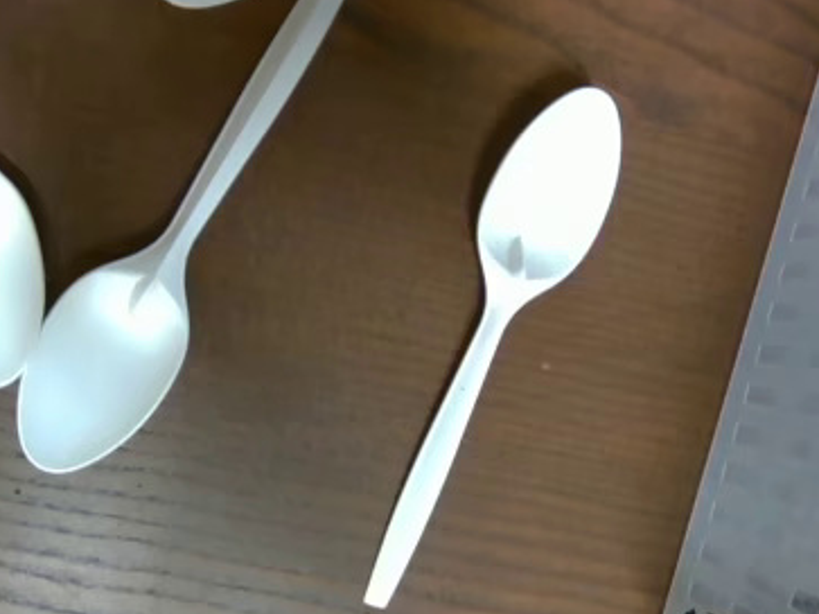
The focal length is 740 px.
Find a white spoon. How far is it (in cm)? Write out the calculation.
Position in the image: (553, 183)
Endpoints: (393, 511), (603, 91)
Size in the image = sqrt((603 - 393)^2 + (511 - 91)^2) = 470 px
Real size: about 14.0 cm
Distance = focal length * real size / size in the image = 740 * 14.0 / 470 = 22.0 cm
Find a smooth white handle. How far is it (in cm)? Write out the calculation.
Position in the image: (454, 416)
Endpoints: (373, 606), (496, 308)
Size in the image = sqrt((496 - 373)^2 + (606 - 308)^2) = 322 px
Real size: about 10.3 cm
Distance = focal length * real size / size in the image = 740 * 10.3 / 322 = 23.7 cm
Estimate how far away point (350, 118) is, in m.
0.212
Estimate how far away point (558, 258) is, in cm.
22.4
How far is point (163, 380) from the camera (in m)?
0.204
